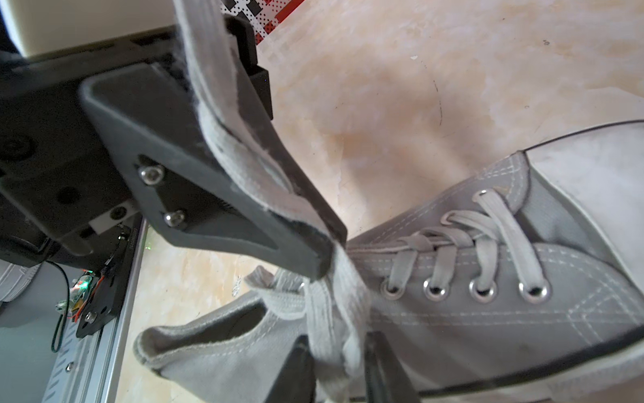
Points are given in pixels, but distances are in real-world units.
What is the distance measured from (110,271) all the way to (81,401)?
13.6 cm

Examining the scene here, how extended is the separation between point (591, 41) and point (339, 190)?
7.36 inches

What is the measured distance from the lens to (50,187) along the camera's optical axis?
0.290ft

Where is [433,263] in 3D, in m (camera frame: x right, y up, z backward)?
(0.044, -0.022, -0.104)

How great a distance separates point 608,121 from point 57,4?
237 mm

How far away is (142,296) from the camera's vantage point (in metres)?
0.32

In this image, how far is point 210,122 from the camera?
62 mm

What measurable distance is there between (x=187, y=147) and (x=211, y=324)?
86mm

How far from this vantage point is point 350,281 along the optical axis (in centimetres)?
8.1

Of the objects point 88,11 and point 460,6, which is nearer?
point 88,11

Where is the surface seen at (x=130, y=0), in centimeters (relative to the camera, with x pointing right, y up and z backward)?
(-6.4, 6.3, -9.5)

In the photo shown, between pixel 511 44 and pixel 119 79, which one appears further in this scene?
pixel 511 44

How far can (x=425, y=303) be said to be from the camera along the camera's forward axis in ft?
0.33

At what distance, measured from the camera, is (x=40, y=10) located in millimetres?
81

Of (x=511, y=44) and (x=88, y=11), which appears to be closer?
(x=88, y=11)

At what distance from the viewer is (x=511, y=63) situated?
0.19m

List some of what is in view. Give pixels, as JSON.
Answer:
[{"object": "pale grey flat lace", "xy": [214, 99]}]

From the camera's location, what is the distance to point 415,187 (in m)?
0.18
